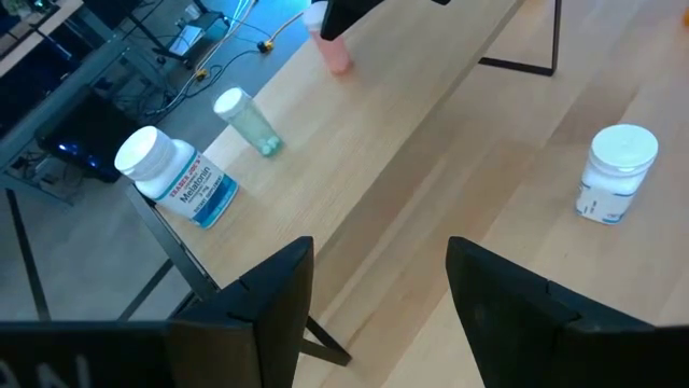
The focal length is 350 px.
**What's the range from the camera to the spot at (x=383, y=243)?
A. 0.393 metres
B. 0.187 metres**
A.

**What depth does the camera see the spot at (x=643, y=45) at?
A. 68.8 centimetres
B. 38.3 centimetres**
B.

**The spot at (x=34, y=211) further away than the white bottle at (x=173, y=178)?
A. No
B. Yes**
B.

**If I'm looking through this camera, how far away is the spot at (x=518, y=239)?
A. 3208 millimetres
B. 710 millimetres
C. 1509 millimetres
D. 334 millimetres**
D.

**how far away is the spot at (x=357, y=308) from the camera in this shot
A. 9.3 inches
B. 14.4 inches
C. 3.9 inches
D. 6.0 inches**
B.

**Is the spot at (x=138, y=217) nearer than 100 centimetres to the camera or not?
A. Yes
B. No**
B.

